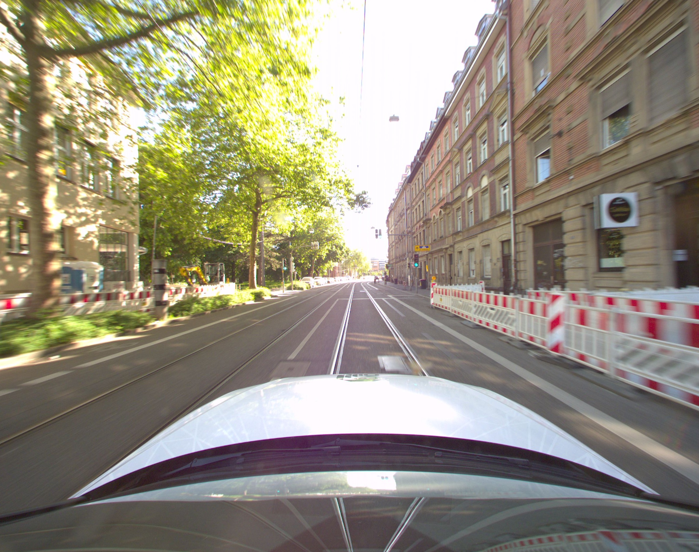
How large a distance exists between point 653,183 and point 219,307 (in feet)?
53.9

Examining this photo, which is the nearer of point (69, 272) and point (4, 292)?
point (4, 292)

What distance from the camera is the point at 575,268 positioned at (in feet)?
30.3

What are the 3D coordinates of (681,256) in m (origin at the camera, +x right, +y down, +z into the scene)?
(8.38, -0.44, 6.70)

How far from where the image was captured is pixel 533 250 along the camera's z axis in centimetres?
1185

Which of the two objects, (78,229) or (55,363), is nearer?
(55,363)

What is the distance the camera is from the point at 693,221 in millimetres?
6633

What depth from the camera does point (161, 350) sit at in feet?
18.9

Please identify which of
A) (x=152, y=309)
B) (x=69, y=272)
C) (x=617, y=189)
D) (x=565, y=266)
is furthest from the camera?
(x=69, y=272)

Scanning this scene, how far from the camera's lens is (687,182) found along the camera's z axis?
6.39 metres

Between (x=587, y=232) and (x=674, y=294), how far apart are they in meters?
4.18

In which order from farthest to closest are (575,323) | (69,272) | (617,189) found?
(69,272) > (617,189) > (575,323)

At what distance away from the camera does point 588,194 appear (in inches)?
337

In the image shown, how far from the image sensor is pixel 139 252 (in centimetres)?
1902

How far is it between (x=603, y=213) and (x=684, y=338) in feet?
18.9

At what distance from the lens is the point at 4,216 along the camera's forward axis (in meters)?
9.93

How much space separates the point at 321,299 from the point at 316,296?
3.33m

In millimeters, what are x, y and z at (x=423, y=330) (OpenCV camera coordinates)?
(1894, 1519, 7143)

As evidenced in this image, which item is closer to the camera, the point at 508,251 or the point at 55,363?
the point at 55,363

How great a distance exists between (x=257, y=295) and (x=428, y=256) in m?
17.7

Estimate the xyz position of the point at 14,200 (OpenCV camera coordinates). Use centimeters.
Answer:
(-1338, -289, 1030)

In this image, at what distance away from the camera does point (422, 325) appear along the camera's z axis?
315 inches

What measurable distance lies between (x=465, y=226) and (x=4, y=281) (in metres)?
22.8
